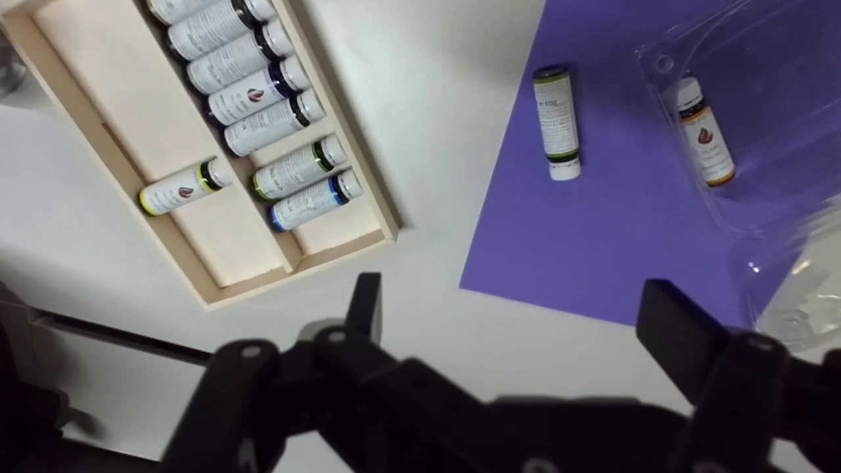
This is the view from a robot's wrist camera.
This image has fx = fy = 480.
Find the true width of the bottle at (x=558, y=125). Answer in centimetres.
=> around 2.4 cm
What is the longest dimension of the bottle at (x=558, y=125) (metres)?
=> around 0.081 m
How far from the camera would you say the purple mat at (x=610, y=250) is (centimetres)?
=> around 39.8 cm
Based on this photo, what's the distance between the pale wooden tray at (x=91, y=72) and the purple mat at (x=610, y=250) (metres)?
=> around 0.424 m
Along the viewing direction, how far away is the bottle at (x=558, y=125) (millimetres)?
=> around 336 mm
